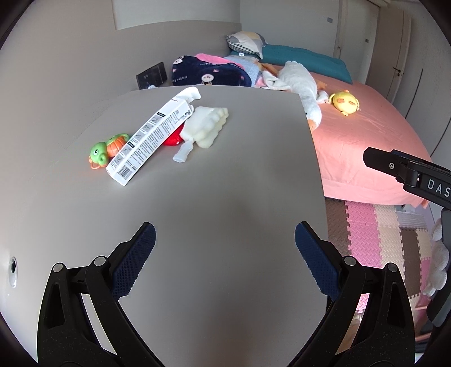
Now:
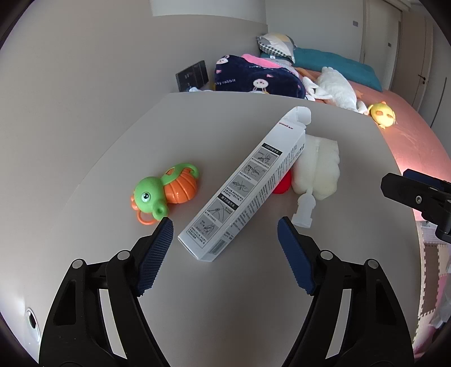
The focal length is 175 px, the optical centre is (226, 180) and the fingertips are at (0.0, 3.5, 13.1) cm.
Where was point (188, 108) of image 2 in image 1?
[139, 101]
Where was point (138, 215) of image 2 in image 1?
[91, 165]
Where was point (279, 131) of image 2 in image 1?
[168, 104]
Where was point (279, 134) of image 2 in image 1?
[168, 105]
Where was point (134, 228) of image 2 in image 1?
[88, 174]
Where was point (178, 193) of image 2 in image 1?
[114, 150]
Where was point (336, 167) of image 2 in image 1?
[211, 124]
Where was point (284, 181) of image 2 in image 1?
[174, 134]
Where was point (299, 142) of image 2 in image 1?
[181, 109]
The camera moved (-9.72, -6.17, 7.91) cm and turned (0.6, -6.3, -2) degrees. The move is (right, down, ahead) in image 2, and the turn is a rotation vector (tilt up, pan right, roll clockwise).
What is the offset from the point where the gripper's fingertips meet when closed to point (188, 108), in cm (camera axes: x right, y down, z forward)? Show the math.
In image 1: (139, 101)
Lens distortion: too large to triangulate
Estimated depth ≈ 31.1 cm
Right of the camera ≈ -7.3 cm
Down from the camera ≈ -13.7 cm
From the fingertips = (right, down, depth) − fingertips = (-7.3, -13.7, 31.1) − (0.0, 3.5, 13.1) = (-7.3, -17.2, 18.0) cm
Between the fingers? no
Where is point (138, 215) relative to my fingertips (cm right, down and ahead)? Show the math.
In image 1: (91, 165)
Lens distortion: too large to triangulate
Estimated depth ≈ 15.0 cm
Right of the camera ≈ -8.5 cm
Down from the camera ≈ 3.4 cm
From the fingertips = (right, down, depth) − fingertips = (-8.5, 3.4, 15.0) − (0.0, 3.5, 13.1) = (-8.5, -0.1, 1.9) cm
Between the fingers? no
